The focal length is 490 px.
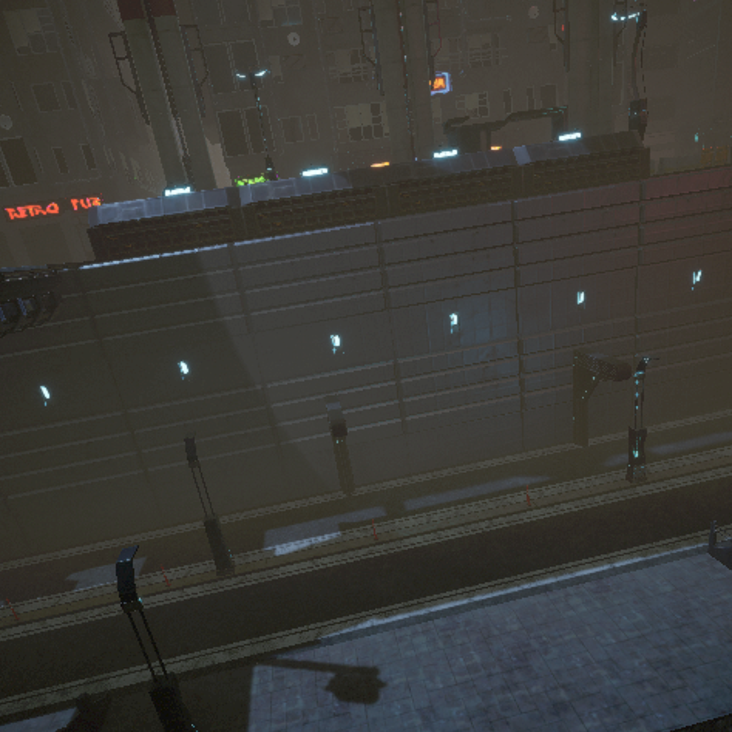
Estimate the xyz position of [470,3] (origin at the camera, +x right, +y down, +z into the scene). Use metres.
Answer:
(5.98, -20.35, 30.35)

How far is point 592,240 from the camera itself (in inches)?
894

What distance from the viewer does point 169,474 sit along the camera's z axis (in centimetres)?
2229

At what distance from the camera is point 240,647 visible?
14811mm

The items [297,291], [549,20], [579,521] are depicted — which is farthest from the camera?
[549,20]

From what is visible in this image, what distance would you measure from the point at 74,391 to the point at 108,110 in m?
19.6

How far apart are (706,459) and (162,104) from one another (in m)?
28.7

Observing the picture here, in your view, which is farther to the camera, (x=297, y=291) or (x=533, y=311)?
(x=533, y=311)

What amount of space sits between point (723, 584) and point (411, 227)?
55.6 feet

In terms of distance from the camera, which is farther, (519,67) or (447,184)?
(519,67)

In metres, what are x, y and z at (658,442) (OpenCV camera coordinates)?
(14.34, 3.83, 23.57)

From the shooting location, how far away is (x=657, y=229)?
23019 millimetres

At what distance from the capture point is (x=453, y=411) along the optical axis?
77.4 ft

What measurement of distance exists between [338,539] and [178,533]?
26.0 ft

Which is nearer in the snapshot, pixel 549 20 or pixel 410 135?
pixel 410 135

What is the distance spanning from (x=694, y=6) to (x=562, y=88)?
10.6 metres

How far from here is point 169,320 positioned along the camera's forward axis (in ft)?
68.5

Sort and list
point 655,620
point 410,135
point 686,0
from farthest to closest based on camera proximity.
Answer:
point 686,0
point 410,135
point 655,620

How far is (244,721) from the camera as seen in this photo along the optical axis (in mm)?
12234

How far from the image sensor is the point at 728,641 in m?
12.3

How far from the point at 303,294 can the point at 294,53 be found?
1650 centimetres

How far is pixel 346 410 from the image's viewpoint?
23.0 metres

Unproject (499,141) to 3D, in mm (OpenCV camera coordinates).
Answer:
(8293, -13647, 31969)
